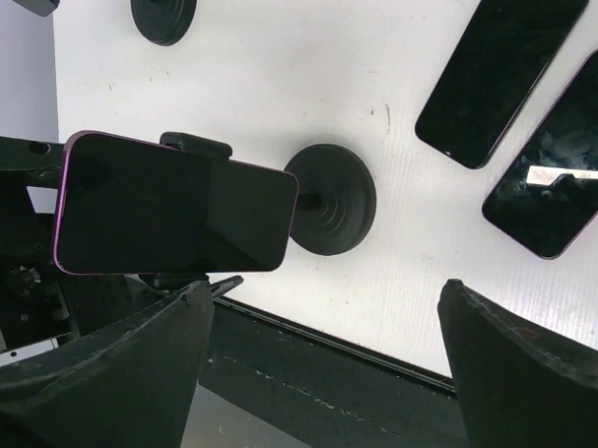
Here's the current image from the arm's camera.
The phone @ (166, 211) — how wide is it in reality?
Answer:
My estimate is 6.8 cm.
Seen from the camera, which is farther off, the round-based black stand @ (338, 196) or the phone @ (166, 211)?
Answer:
the round-based black stand
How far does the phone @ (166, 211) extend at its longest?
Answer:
It's about 14.0 cm long.
